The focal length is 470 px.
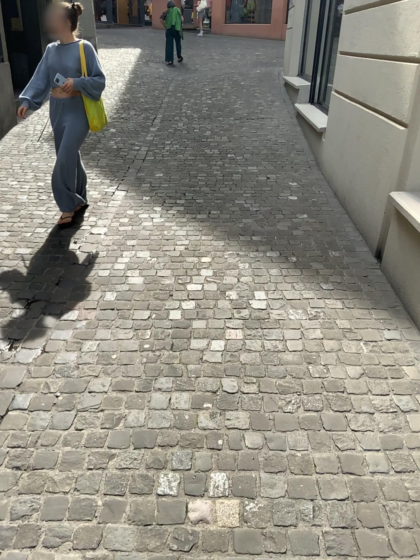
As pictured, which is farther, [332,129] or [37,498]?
[332,129]

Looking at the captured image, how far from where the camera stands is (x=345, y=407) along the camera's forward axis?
2053mm

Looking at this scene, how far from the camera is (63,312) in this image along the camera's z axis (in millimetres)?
2756

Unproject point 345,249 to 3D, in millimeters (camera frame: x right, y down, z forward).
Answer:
(1033, -185, 3533)

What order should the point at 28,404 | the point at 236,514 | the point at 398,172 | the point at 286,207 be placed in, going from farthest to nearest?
the point at 286,207 > the point at 398,172 > the point at 28,404 > the point at 236,514

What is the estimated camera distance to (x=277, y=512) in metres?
1.61

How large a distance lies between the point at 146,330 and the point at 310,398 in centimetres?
97

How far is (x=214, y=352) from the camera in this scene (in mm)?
2416

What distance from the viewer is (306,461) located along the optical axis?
1.80m

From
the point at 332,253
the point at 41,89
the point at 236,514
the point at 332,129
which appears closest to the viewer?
the point at 236,514

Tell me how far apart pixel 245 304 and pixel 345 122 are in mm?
2504

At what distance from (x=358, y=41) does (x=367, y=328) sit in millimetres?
2828

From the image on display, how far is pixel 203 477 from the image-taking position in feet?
5.69

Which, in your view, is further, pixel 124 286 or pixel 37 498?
pixel 124 286

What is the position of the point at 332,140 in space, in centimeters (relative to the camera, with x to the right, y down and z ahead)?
(129, -140, 489)

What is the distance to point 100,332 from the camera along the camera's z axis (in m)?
2.57

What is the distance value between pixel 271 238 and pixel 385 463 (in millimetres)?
2183

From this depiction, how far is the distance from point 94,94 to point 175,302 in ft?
6.50

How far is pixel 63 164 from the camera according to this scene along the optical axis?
377 centimetres

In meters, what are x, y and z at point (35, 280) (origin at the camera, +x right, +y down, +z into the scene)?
(-1.17, 0.04, 3.13)

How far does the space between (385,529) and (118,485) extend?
3.06 feet

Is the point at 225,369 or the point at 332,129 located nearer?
the point at 225,369

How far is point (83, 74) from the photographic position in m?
3.69
